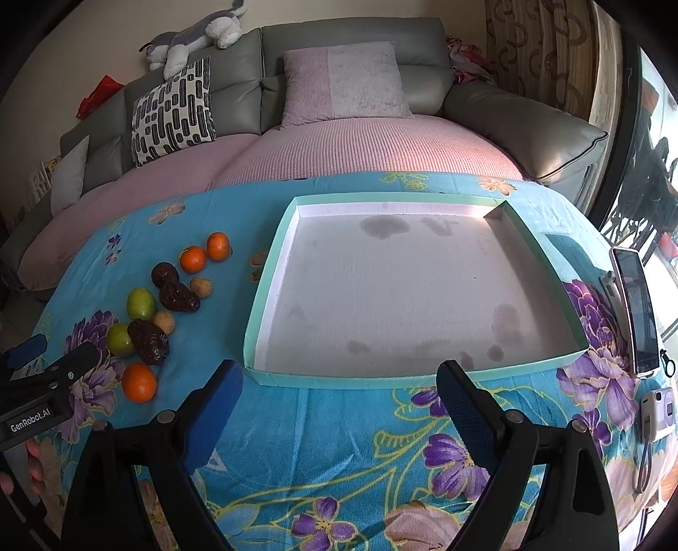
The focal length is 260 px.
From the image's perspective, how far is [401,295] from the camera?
0.238 metres

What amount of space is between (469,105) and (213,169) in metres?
0.831

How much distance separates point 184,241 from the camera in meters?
0.336

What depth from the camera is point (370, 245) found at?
28.7 cm

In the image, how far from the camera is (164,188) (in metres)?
0.520

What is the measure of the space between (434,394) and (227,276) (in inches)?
9.64

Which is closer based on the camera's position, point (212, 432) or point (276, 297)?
point (212, 432)

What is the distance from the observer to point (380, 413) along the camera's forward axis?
0.566 feet

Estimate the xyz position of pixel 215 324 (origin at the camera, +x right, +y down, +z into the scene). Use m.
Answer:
(-0.121, 0.033, 0.235)

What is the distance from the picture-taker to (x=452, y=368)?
0.095 m

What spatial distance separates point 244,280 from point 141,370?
0.483 feet

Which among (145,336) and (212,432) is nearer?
(212,432)

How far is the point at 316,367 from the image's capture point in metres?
0.200

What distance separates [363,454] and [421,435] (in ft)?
0.142

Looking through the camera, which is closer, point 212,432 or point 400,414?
point 212,432

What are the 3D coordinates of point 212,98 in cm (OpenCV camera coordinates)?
(-50.2, -77.4, 73.9)

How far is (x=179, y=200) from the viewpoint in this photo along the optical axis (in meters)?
0.432

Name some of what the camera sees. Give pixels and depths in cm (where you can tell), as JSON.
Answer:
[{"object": "phone", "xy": [636, 310]}, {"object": "shallow teal box", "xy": [275, 251], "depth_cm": 25.5}]
